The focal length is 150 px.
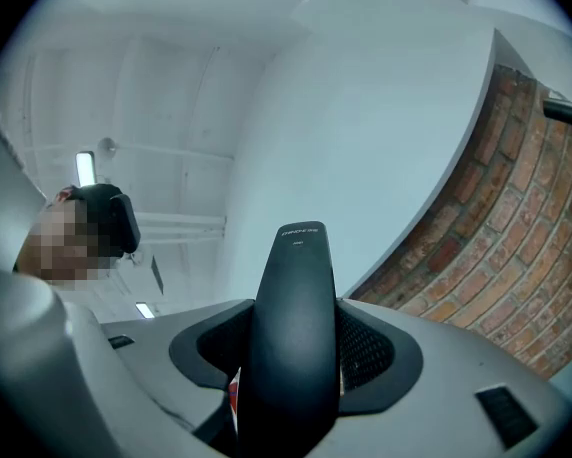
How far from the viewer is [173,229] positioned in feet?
5.10

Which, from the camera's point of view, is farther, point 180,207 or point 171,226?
point 180,207

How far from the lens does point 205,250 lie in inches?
92.54

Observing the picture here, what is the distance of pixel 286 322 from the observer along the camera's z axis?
9.3cm

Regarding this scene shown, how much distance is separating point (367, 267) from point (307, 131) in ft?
1.75

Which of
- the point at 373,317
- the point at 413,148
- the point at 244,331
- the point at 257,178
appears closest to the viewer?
the point at 373,317

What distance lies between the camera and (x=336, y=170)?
16.61 inches

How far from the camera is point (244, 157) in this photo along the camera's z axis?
48.89 inches

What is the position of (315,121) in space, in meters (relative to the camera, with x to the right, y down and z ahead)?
(0.108, -0.408, 0.490)

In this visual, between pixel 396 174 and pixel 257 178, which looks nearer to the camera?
pixel 396 174

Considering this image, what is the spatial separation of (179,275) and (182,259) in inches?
18.96

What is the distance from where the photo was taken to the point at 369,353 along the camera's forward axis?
0.06 meters

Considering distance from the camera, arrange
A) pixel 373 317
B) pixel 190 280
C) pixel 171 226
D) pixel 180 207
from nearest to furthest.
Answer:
pixel 373 317 < pixel 171 226 < pixel 180 207 < pixel 190 280

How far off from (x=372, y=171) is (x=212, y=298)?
395.3 centimetres

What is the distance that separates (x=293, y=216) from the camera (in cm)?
60.8

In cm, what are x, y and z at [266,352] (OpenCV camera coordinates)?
(-1.3, 7.7, 8.0)

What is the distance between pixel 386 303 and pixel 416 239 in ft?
0.76

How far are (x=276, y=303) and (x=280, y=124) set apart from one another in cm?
87.2

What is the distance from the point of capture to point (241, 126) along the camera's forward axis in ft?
4.71

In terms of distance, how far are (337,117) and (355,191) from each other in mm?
266

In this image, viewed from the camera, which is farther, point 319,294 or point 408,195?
point 408,195

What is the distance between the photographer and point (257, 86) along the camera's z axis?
1.13 metres

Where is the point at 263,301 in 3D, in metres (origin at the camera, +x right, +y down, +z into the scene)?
(-0.017, 0.053, 0.105)
